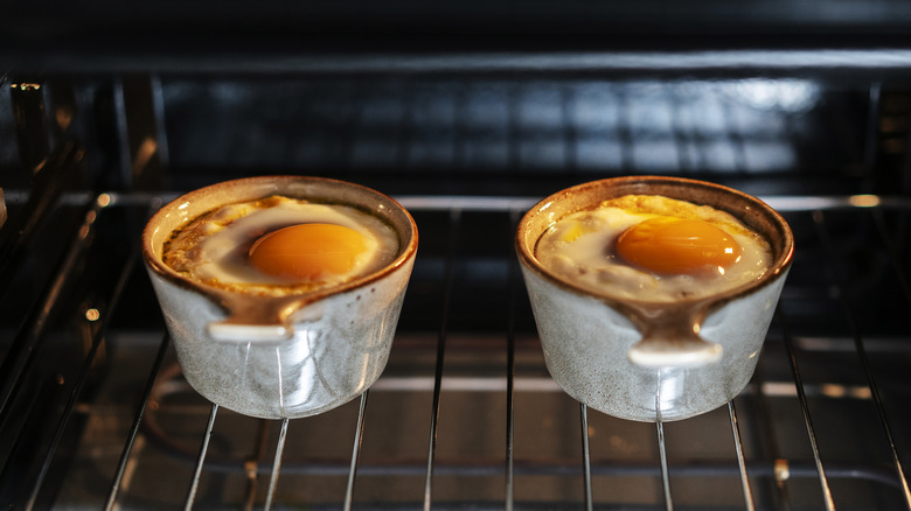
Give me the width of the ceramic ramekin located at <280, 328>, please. 8.0 cm
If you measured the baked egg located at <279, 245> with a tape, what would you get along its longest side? 8.0 cm
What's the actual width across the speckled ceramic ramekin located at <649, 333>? 8.0 cm
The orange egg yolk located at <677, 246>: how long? 4.2 cm
